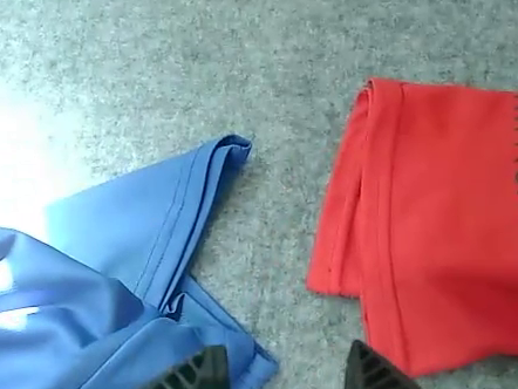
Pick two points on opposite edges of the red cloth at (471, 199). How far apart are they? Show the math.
Physical span ≈ 14.5 cm
Edge pixels: (471, 89), (471, 361)
Apparent span = 361 - 89 = 272 px
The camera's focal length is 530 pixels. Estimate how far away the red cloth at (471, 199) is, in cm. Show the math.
Distance from the camera = focal length × physical span / apparent span = 530 × 14.5 / 272 = 28.3 cm
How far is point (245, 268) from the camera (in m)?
0.298
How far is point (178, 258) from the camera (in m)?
0.295
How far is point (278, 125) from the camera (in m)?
0.312
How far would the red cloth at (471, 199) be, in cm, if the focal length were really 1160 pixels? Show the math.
Distance from the camera = focal length × physical span / apparent span = 1160 × 14.5 / 272 = 61.8 cm
